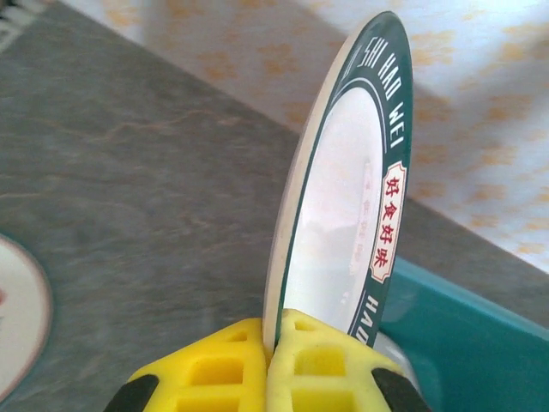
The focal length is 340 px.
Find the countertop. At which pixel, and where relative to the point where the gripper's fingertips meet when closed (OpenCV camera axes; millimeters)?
(129, 172), offset (-171, -77, 313)

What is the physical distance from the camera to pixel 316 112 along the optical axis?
0.081 meters

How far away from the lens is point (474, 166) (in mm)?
541

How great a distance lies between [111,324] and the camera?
34.1 cm

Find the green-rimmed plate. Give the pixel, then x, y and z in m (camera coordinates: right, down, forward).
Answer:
(343, 197), at (0.037, -0.005, 0.172)

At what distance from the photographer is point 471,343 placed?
16.37 inches

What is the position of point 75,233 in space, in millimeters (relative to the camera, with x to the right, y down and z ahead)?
(-207, 29, 355)

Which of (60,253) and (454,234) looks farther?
(454,234)

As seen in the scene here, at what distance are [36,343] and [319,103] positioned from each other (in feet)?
1.127

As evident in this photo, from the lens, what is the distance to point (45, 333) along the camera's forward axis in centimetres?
31.4

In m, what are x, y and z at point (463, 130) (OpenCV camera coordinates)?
(0.281, -0.110, 0.486)

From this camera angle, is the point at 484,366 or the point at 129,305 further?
the point at 484,366

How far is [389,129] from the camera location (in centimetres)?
18.7

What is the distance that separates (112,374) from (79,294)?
85 mm

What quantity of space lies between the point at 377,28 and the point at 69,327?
0.358 metres

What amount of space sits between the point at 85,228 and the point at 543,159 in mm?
629

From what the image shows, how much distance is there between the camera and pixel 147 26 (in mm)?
454

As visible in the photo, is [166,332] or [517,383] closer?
[166,332]

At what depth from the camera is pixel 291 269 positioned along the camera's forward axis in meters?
0.136
